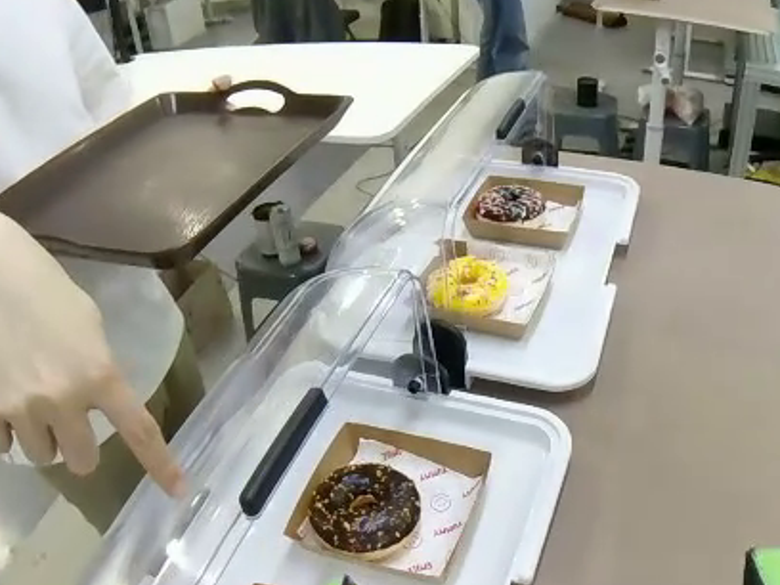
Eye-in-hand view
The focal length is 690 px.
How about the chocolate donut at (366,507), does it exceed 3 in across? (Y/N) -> Y
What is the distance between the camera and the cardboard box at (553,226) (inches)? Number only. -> 35.1
